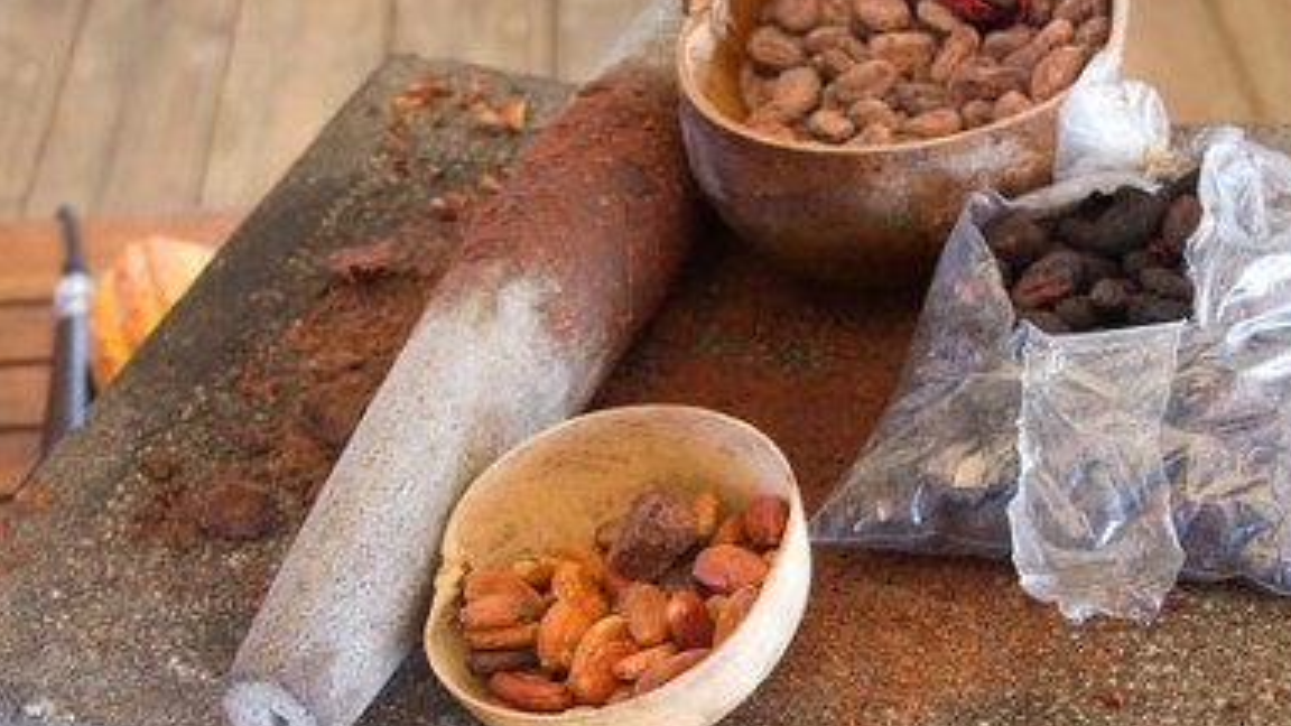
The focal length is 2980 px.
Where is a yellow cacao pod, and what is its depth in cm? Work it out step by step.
Position in the image: (139, 297)
Edge pixels: (92, 368), (179, 243)
Apparent size = sqrt((179 - 92)^2 + (368 - 243)^2) = 152 px
Physical size ≈ 6.1 cm
Depth = focal length * physical size / apparent size = 2980 * 6.1 / 152 = 119.6 cm
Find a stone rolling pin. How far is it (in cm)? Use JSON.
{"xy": [479, 391], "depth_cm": 89.6}
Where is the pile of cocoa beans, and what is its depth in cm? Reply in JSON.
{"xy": [926, 31], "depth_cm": 96.2}
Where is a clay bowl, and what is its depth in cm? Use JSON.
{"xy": [848, 183], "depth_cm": 91.4}
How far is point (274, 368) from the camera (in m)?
0.975
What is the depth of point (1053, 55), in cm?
92.7
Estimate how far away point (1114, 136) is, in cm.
92.0
